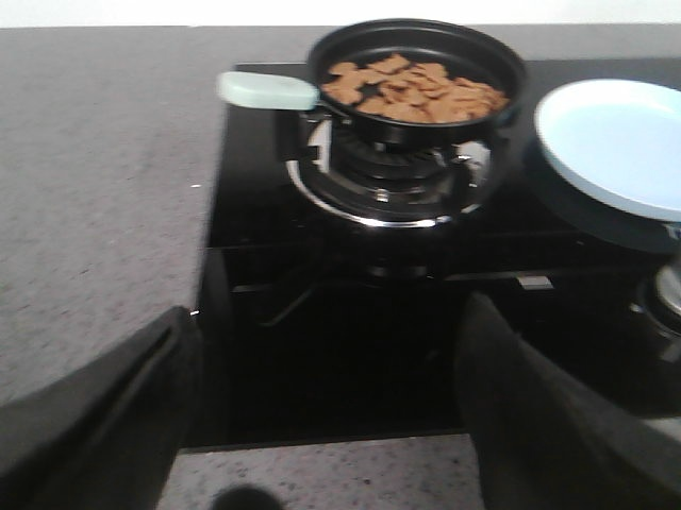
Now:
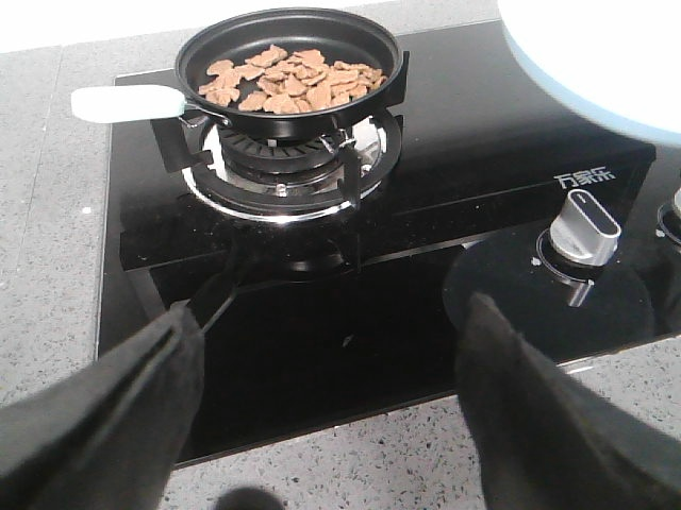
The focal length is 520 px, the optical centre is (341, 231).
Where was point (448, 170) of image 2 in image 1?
[552, 201]
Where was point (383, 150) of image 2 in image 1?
[488, 171]
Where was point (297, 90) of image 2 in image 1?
[417, 101]
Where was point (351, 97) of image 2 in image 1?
[472, 115]
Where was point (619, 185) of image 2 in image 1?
out of view
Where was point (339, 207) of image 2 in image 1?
[436, 221]
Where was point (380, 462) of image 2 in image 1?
[453, 481]
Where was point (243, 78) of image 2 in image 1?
[364, 81]
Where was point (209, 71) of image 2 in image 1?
[331, 71]
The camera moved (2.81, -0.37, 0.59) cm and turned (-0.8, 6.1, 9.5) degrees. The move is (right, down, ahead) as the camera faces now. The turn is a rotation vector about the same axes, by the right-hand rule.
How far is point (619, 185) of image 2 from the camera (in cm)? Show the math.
In image 1: out of view, so can't triangulate
Depth by eye ≈ 39.9 cm
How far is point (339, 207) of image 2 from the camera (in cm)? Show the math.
In image 1: (436, 221)
Lens distortion: small
Without the rotation = (436, 221) rotated by (0.8, -6.1, -9.5) degrees = (376, 203)
Disparity in x = 376 - 339 = 37 px
Pixels from centre = 376 - 341 = 35 px
Depth = (focal length × move right - pixels from centre × move ahead) / disparity = (520 × 2.81 - 35 × 0.59) / 37 = (1461.2 - 20.65) / 37 = 1440.55 / 37 = 38.9 cm
